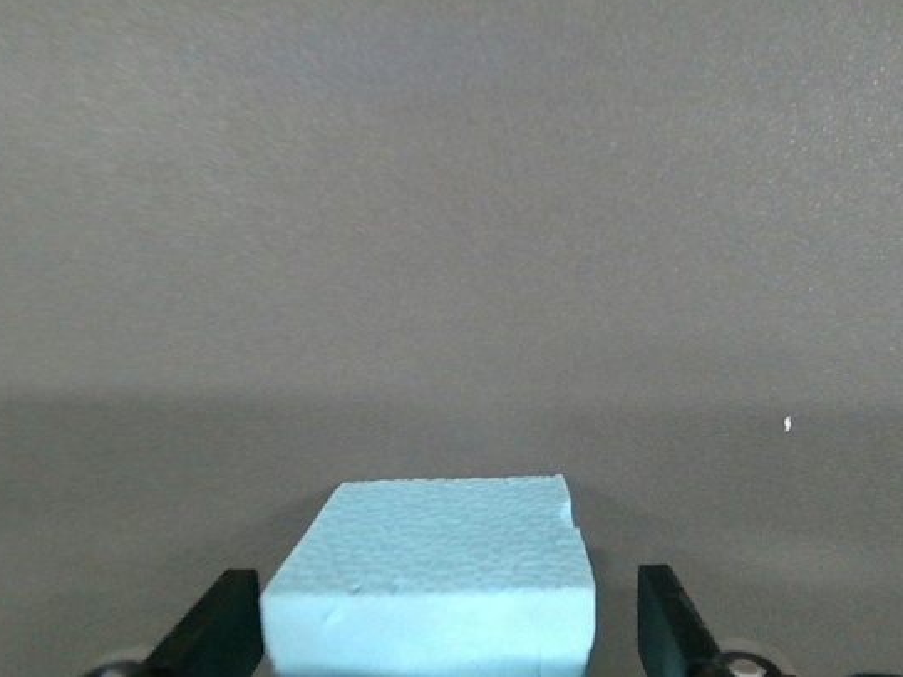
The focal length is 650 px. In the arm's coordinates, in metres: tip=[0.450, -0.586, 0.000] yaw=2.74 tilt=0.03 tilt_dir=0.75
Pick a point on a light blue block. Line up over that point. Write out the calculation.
Light blue block: pixel (429, 609)
Where the gripper would land: (452, 609)
Error right in the picture: about 0.001 m
Error up in the picture: about 0.026 m
Picture right, in the arm's axes = (cos(yaw), sin(yaw)) = (cos(2.74), sin(2.74)) = (-0.920, 0.391)
Picture up, in the arm's axes = (-sin(yaw), cos(yaw)) = (-0.391, -0.920)
Move = error right * picture right + error up * picture up = 0.001 * (-0.920, 0.391) + 0.026 * (-0.391, -0.920) = (-0.011, -0.024) m
New position = tip + move = (0.450, -0.586) + (-0.011, -0.024) = (0.439, -0.610) m
Distance to move = sqrt((-0.011)^2 + (-0.024)^2) = 0.026 m
Lined up already (within 0.02 m)? 0.026 >= 0.02, so no
